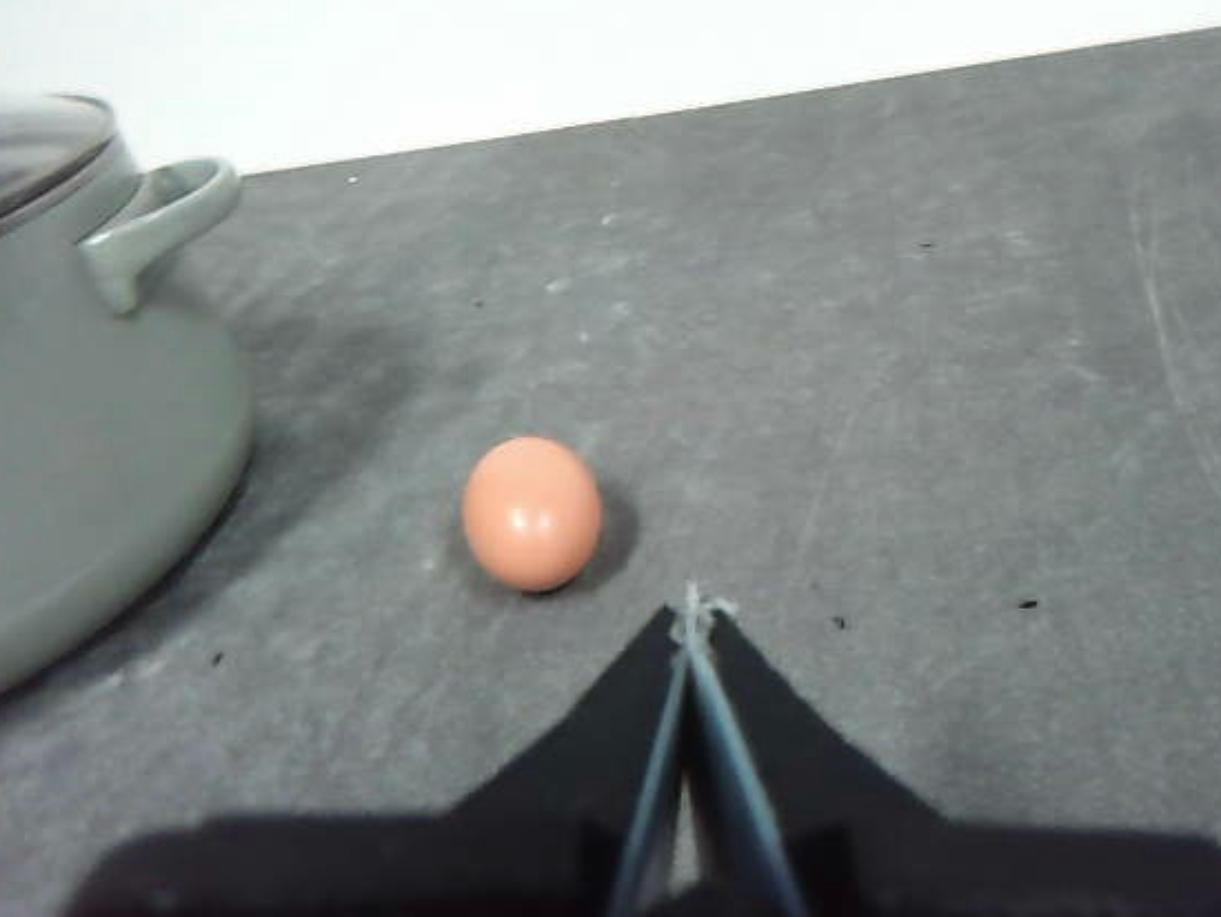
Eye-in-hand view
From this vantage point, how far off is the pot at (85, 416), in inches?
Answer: That's 11.7 inches.
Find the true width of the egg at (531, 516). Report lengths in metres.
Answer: 0.044 metres, roughly.
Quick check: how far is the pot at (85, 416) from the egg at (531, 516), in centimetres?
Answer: Close to 13.5 centimetres.
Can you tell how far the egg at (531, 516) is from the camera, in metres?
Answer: The egg at (531, 516) sits about 0.296 metres away.
